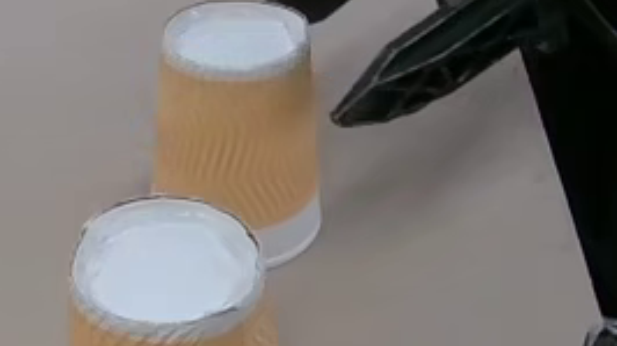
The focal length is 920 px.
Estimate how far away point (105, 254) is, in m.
0.23
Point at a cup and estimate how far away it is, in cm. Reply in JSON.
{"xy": [237, 114], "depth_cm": 30.2}
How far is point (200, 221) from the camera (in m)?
0.24
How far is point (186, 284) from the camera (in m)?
0.22
